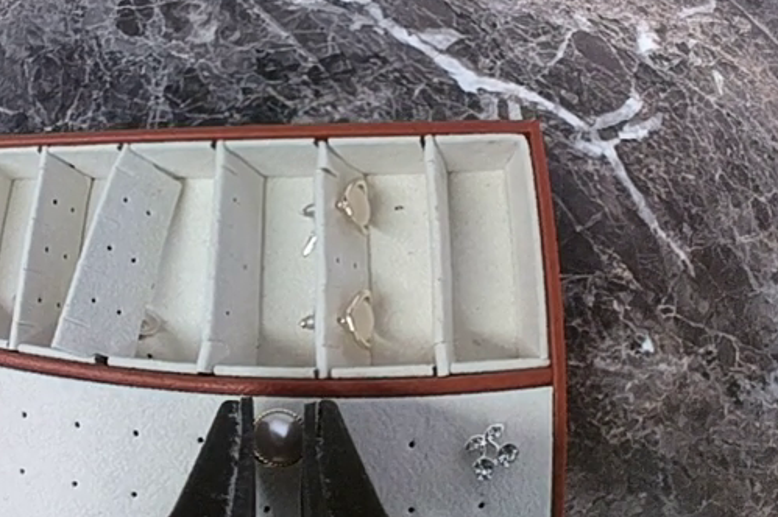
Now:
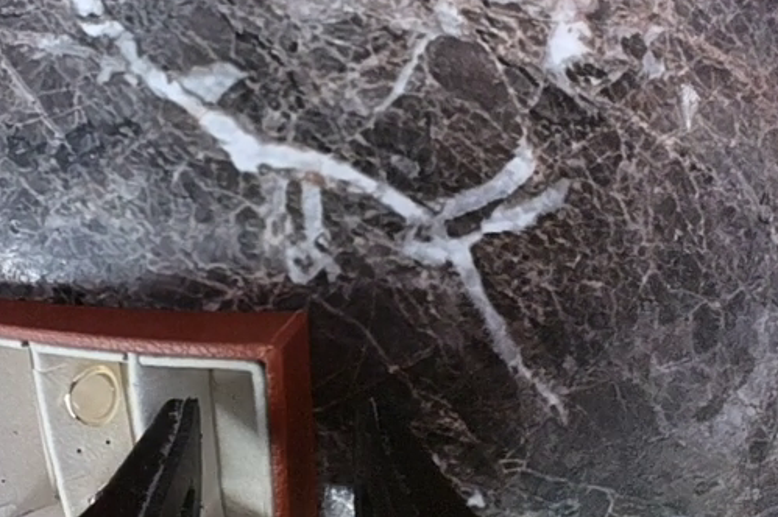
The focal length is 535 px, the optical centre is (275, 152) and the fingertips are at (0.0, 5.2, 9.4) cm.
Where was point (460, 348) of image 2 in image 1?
[619, 213]
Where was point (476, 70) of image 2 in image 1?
[601, 50]
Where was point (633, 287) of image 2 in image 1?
[712, 181]
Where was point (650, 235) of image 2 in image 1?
[714, 150]
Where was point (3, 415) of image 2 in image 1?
[242, 241]
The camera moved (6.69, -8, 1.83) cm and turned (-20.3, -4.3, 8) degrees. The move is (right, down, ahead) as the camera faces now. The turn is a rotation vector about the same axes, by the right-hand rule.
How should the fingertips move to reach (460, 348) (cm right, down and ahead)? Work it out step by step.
Same point in image 1: (619, 213)
Lens distortion: noticeable, but triangulation still works here
With the camera's turn undone = (619, 213) rotated by (20.3, 4.3, -8) degrees = (686, -38)
Parallax in y = -38 − 348 = -386 px
Pixels from centre = -38 − 152 = -190 px
Depth = (focal length × move down − pixels from centre × move ahead) / parallax = (535 × (-8) − (-190) × 1.83) / (-386) = (-4280 − (-347.7)) / (-386) = -3932.3 / (-386) = 10.2 cm
Right of the camera ≈ 3.9 cm
Down from the camera ≈ 4.1 cm
From the fingertips = (right, down, depth) − fingertips = (3.9, 4.1, 10.2) − (0.0, 5.2, 9.4) = (3.9, -1.1, 0.8) cm
Between the fingers? maybe
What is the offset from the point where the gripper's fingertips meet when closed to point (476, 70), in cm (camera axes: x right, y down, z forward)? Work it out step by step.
Same point in image 1: (601, 50)
Lens distortion: too large to triangulate
Estimated depth ≈ 10.0 cm
Right of the camera ≈ 4.0 cm
Down from the camera ≈ -1.6 cm
From the fingertips = (right, down, depth) − fingertips = (4.0, -1.6, 10.0) − (0.0, 5.2, 9.4) = (4.0, -6.8, 0.6) cm
Between the fingers? no
